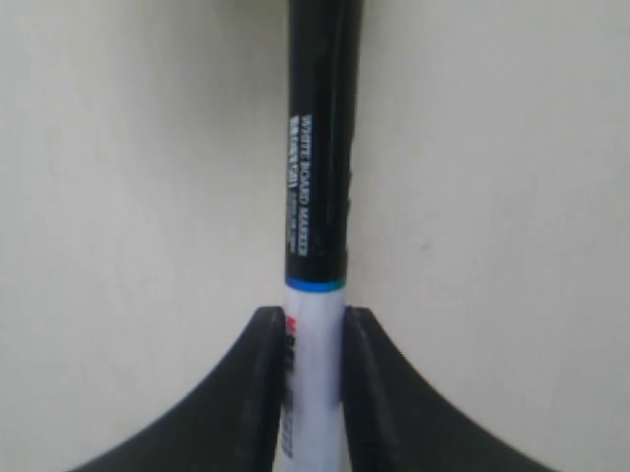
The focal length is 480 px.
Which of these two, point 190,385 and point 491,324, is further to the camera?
point 190,385

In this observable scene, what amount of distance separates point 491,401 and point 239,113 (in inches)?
4.30

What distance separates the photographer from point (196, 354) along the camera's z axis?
16.3cm

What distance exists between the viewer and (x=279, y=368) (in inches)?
3.90

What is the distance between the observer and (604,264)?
4.81 inches

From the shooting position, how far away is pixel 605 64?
112 mm

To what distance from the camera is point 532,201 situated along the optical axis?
123mm

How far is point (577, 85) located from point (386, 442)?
0.307 feet

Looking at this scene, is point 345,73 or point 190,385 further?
point 190,385

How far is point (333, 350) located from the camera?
106mm

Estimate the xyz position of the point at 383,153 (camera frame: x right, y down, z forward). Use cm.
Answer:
(1.9, -1.6, 13.0)

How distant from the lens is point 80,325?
0.174 meters

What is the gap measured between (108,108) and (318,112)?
85 millimetres

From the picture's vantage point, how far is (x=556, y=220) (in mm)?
123

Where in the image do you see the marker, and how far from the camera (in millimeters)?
[317,197], 97 millimeters

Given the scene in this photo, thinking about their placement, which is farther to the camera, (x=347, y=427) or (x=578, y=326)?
(x=578, y=326)

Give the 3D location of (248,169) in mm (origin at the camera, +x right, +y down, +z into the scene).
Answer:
(-19, -13, 141)

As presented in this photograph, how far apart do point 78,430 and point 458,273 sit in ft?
0.513
